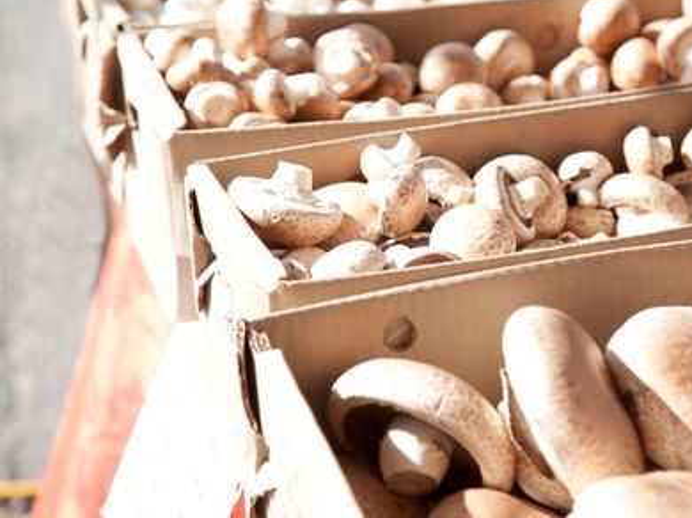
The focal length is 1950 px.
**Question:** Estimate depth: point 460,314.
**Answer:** about 88.0 cm

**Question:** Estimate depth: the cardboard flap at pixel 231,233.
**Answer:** about 92.6 cm

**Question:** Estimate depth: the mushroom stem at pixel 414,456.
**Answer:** about 81.7 cm

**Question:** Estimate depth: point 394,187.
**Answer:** about 97.3 cm

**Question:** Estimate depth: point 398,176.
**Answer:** about 97.7 cm

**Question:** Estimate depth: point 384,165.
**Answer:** about 100.5 cm

